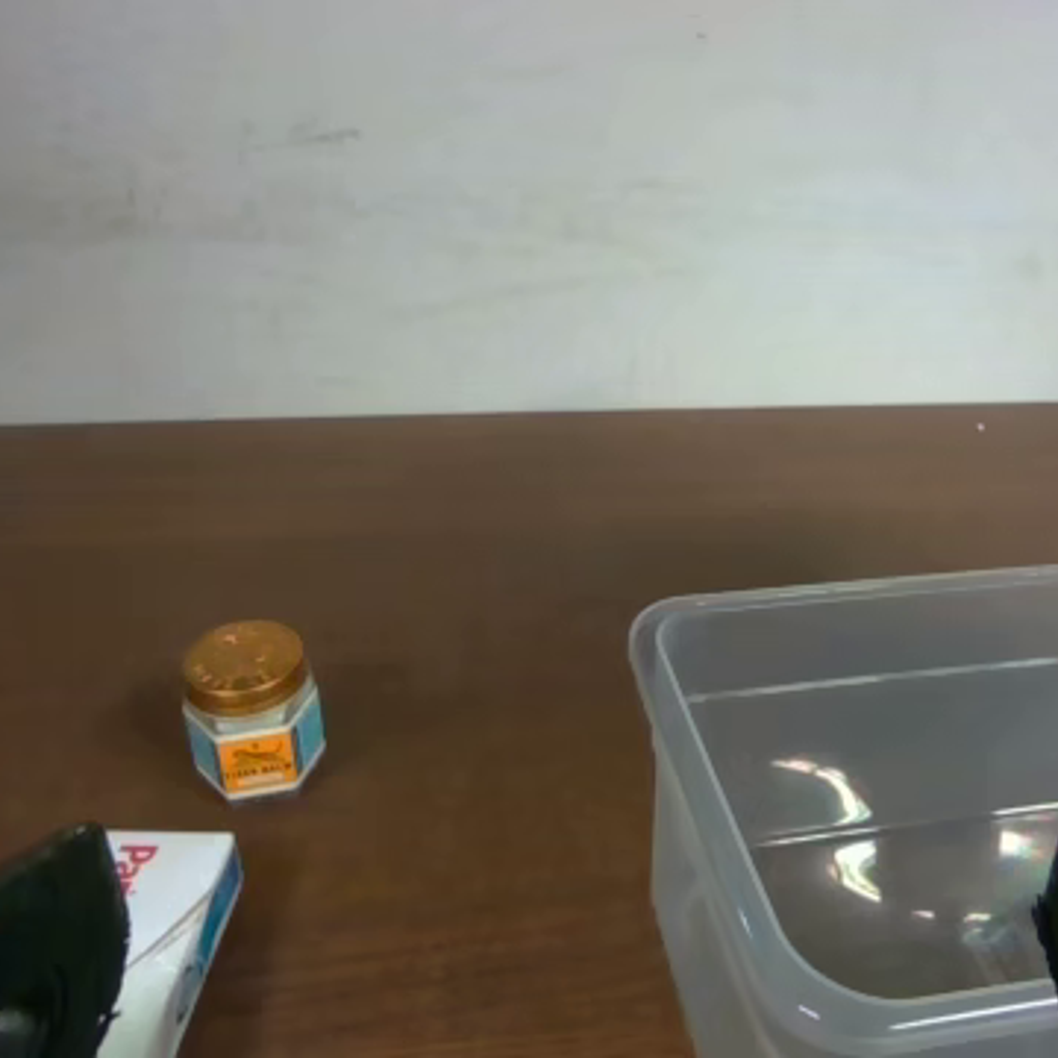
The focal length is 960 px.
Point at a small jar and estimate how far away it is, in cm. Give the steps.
Position in the image: (254, 706)
Edges: (238, 625), (266, 793)
Size in the image = sqrt((266 - 238)^2 + (793 - 625)^2) = 170 px
Actual size ≈ 5.7 cm
Distance = focal length * actual size / size in the image = 960 * 5.7 / 170 = 32.2 cm
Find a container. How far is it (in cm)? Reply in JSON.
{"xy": [894, 718], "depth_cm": 29.6}
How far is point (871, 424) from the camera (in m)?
0.64
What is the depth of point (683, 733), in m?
0.22
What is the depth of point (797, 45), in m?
0.55
